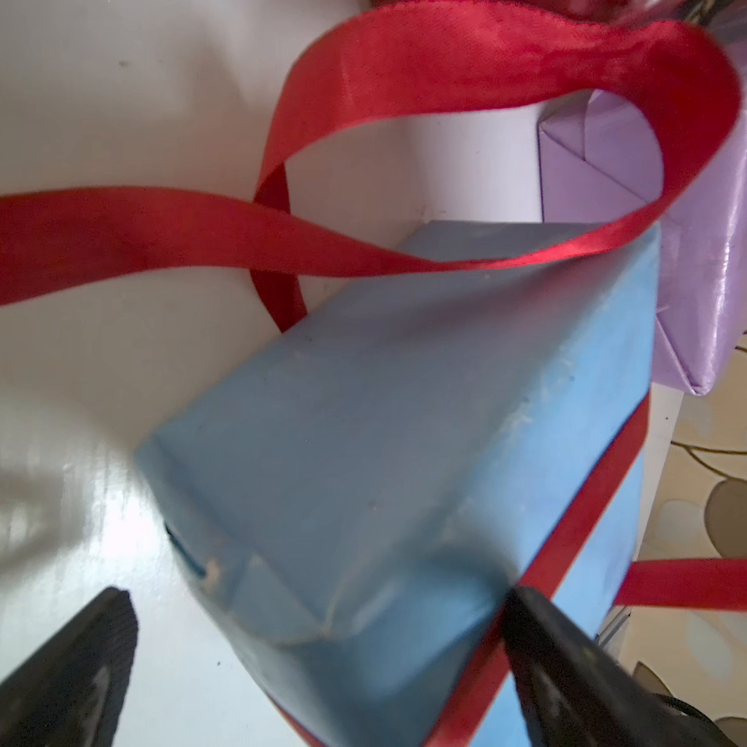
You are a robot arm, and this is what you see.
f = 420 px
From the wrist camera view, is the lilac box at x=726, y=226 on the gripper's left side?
nope

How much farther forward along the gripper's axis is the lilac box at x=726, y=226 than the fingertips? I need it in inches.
4.3 in.

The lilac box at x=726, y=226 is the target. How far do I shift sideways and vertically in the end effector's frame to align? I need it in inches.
Right 6.3 in / up 2.4 in.

